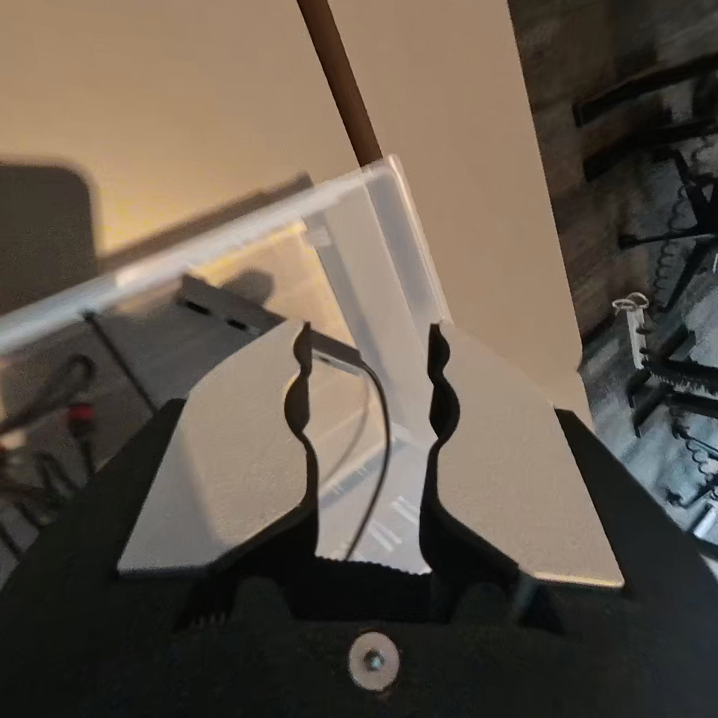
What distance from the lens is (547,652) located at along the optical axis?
0.169ft

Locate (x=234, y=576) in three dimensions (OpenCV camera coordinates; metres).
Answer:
(-0.018, 0.031, 0.065)

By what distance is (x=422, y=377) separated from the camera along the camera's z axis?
0.935 feet

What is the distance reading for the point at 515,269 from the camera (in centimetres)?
39.2

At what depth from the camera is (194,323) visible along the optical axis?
0.869ft

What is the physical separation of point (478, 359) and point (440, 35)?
0.31 m

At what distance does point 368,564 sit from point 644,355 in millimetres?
2020

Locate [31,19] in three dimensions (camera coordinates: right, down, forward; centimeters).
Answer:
(-15.2, -15.8, 20.5)

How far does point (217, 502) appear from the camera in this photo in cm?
7.3

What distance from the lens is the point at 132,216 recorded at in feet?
0.79

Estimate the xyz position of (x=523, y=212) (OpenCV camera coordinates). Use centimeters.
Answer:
(14.7, -13.2, 38.5)

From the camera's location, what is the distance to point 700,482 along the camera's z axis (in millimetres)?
2475

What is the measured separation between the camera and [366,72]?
29.0 centimetres

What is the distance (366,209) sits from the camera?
227 mm
